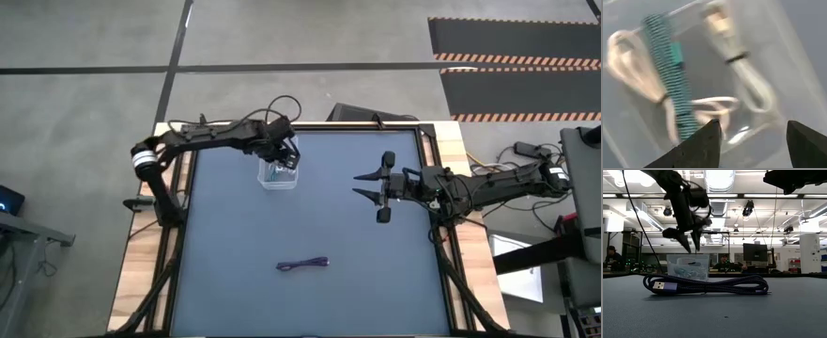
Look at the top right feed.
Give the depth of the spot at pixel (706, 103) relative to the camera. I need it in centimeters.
Approximately 21.0 centimeters.

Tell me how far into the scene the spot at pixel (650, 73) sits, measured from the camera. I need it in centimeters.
Approximately 19.6 centimeters.

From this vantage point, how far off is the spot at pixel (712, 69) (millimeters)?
Approximately 236 millimeters.

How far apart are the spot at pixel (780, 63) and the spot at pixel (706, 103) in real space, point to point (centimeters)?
Approximately 9.7 centimeters.

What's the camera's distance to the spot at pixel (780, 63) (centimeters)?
Approximately 23.8 centimeters.

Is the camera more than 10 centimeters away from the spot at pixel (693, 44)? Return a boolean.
True

